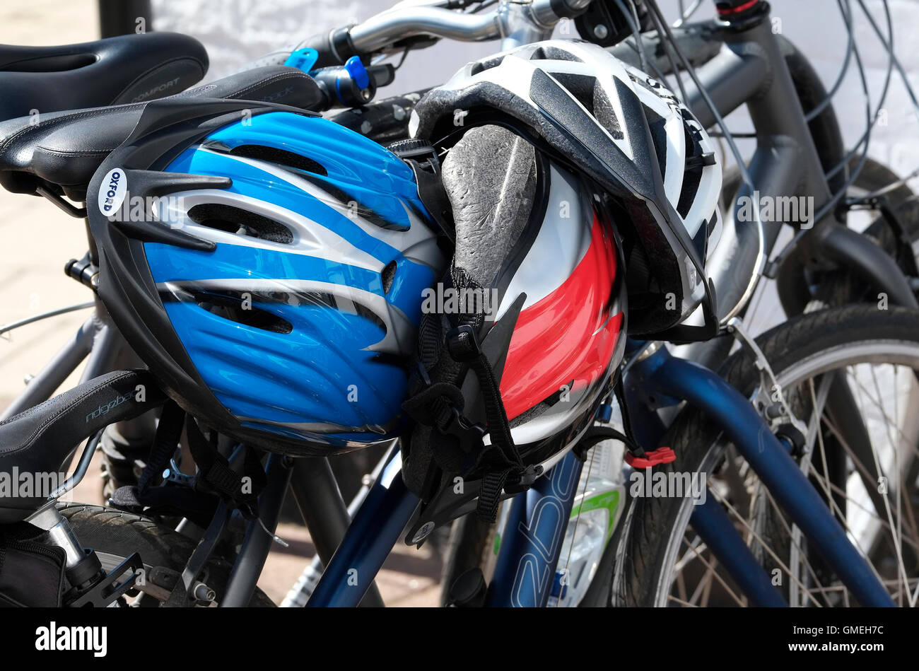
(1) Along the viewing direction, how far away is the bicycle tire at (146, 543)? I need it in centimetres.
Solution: Maybe 87 cm.
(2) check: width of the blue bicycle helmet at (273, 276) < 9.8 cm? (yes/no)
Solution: no
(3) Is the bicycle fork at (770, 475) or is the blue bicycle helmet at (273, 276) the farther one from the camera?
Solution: That would be the bicycle fork.
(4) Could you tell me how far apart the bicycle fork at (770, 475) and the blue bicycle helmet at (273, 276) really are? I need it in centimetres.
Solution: It's about 46 cm.
